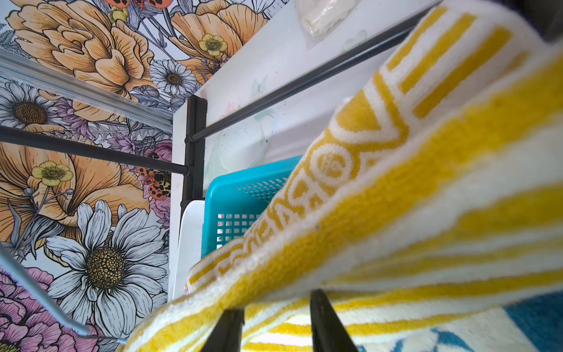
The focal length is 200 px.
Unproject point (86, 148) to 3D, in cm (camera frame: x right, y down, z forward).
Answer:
(-33.3, -5.9, 34.5)

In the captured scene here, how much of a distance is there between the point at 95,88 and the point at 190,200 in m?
0.434

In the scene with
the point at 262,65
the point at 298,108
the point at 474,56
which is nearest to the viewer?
the point at 474,56

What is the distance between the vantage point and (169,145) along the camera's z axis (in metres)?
0.724

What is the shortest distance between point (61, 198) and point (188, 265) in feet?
1.214

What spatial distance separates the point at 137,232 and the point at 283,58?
59.6 centimetres

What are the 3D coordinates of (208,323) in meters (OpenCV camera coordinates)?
(-0.030, 0.056, 0.085)

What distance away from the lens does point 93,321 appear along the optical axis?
48.0 centimetres

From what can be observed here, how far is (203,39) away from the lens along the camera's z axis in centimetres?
46.2

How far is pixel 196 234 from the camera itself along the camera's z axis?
431 millimetres

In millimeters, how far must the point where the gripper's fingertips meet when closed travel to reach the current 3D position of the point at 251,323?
21

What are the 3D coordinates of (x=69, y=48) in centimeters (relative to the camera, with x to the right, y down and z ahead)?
(-47.5, -29.0, 45.2)

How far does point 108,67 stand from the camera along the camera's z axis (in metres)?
0.506

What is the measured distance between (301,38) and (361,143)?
31.5cm

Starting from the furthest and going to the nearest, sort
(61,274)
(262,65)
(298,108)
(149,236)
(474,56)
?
(149,236), (61,274), (262,65), (298,108), (474,56)

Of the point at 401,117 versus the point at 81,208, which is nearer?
the point at 401,117

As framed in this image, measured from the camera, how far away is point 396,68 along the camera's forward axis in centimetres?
11.5

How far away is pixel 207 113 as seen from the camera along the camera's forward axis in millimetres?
534

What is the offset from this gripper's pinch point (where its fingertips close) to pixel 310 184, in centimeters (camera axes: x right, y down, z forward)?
(2.7, -5.0, 6.4)

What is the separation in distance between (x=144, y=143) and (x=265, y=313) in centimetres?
73.8

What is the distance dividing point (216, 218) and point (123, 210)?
17.70 inches

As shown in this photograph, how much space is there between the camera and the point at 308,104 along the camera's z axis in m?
0.329

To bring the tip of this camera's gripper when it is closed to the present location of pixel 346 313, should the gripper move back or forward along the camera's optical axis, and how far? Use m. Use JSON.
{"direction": "forward", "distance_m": 0.021}

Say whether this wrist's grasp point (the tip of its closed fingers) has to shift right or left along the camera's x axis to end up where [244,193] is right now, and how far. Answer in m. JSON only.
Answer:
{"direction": "left", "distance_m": 0.049}

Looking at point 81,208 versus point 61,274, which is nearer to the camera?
point 61,274

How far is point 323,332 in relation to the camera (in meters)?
0.068

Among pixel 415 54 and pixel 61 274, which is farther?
pixel 61 274
